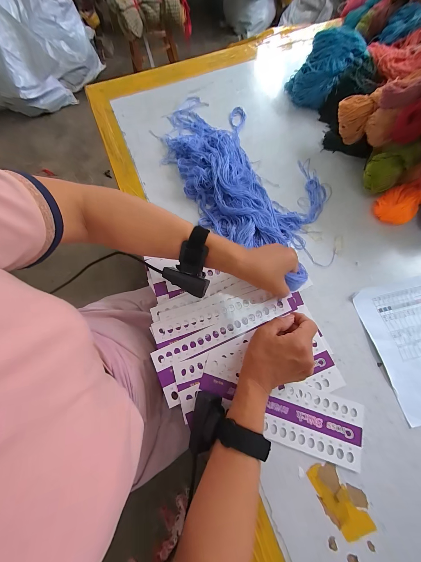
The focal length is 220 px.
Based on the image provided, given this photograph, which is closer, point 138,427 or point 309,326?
point 138,427

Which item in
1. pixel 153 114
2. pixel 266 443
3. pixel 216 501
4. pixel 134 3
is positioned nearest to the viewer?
pixel 216 501

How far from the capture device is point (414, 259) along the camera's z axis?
40.1 centimetres

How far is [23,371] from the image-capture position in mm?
159

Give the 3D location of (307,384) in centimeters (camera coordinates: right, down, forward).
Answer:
(14.9, 15.9, 33.3)

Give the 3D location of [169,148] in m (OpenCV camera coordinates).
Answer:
(-0.095, -0.304, 0.498)

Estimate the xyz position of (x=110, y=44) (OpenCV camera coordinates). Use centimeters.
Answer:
(-73.8, -174.2, 159.6)

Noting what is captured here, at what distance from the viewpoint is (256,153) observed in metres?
0.495

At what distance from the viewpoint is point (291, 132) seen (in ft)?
1.688

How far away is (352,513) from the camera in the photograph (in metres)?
0.284

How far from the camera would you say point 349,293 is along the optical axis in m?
0.382

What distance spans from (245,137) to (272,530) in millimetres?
701

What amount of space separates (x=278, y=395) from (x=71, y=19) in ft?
7.649

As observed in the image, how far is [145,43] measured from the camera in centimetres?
138.0

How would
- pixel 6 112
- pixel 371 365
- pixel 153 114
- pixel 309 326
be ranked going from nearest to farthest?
pixel 309 326 < pixel 371 365 < pixel 153 114 < pixel 6 112

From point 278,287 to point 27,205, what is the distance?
30.1cm

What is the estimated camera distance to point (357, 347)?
13.85 inches

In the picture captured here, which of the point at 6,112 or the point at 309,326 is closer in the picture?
the point at 309,326

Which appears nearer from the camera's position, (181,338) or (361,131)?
(181,338)

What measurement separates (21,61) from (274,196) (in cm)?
180.8

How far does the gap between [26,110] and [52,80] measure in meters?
0.285

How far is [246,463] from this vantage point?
0.811 feet

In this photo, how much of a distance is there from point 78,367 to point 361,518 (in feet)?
1.315
